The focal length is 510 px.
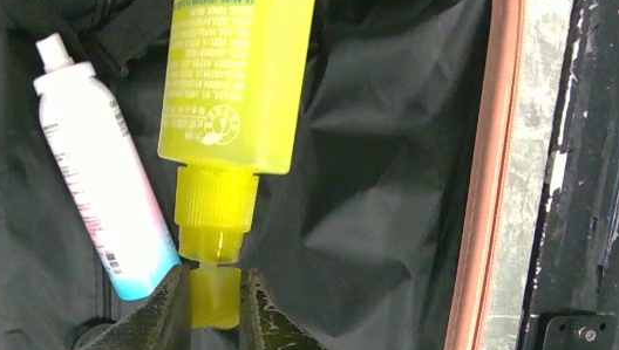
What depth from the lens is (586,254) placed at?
44.5 cm

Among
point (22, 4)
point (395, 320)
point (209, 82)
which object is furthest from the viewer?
point (395, 320)

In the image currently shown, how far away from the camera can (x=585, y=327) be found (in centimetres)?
44.8

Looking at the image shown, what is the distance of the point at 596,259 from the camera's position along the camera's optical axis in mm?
448

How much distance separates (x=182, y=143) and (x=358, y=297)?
235 mm

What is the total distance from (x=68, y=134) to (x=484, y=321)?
247 millimetres

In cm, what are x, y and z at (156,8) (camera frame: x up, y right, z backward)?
(9.2, -8.5, -27.7)

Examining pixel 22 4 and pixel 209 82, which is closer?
pixel 209 82

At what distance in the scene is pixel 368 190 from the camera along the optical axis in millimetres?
324

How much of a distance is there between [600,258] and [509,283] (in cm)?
8.4

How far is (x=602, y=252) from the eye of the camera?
44.8 centimetres

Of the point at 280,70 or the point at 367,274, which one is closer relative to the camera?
the point at 280,70

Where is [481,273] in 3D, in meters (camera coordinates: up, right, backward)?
(-0.053, 0.090, -0.279)

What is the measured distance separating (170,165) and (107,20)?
0.092m

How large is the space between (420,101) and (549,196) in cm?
18.9

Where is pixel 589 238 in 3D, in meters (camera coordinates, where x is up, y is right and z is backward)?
(-0.053, 0.227, -0.443)

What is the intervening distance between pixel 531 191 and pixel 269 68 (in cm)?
35.5

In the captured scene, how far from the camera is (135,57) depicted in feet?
0.969

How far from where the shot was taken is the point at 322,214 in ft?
1.089

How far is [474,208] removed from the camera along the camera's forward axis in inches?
11.15

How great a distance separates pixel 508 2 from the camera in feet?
0.873

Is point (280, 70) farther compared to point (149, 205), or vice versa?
point (149, 205)

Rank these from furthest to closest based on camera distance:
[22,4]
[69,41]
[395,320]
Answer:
[395,320] → [69,41] → [22,4]
